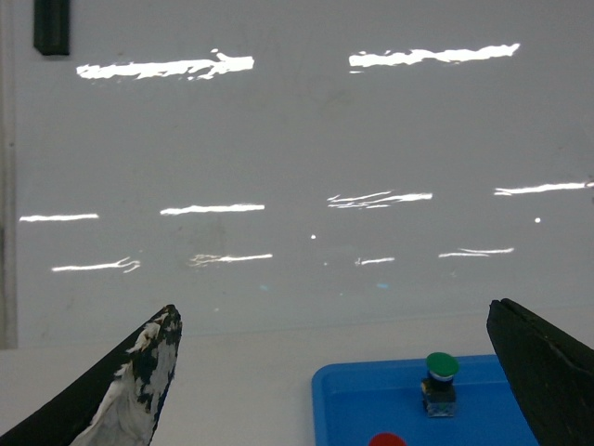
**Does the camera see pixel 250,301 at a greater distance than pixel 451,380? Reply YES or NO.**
YES

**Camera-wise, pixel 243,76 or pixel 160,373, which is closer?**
Pixel 160,373

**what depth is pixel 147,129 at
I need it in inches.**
25.5 inches

